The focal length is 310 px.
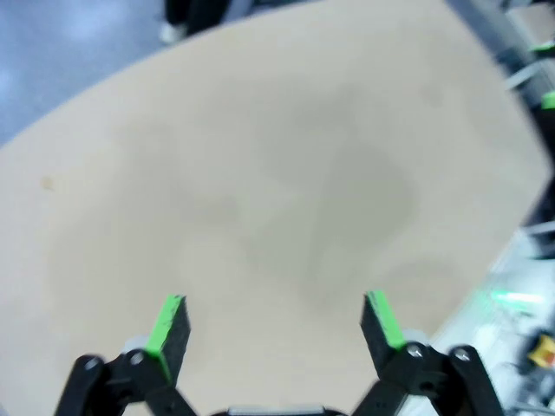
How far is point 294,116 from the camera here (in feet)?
1.400

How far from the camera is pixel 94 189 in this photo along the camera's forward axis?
0.347m

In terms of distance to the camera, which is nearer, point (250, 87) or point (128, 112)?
point (128, 112)

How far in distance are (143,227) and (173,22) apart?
4.130 ft

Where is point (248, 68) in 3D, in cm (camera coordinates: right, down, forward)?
(-4.2, -21.2, 42.6)

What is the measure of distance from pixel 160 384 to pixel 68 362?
33.2cm

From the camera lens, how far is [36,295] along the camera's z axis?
30.3 cm

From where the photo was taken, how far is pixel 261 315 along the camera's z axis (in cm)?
36.8

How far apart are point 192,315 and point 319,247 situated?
0.179 m

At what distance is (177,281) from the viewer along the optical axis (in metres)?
0.352

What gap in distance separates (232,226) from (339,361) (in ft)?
0.742

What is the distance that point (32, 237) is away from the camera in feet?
1.033

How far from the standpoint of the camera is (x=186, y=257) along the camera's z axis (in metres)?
0.360

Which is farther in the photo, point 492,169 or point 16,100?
point 16,100

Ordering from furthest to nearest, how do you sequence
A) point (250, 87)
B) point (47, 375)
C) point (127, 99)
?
point (250, 87) > point (127, 99) > point (47, 375)

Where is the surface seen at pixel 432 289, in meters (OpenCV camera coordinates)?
(0.237, 0.118, 0.431)

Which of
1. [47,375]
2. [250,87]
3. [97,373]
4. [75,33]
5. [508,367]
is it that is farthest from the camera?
[75,33]

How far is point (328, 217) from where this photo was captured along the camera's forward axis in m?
0.411

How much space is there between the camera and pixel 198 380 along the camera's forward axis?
13.17 inches

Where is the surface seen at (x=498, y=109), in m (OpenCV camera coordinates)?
(0.494, -0.231, 0.555)

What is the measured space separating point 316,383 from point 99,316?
0.938ft

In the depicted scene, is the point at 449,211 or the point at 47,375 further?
the point at 449,211

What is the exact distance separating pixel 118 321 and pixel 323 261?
0.267 meters
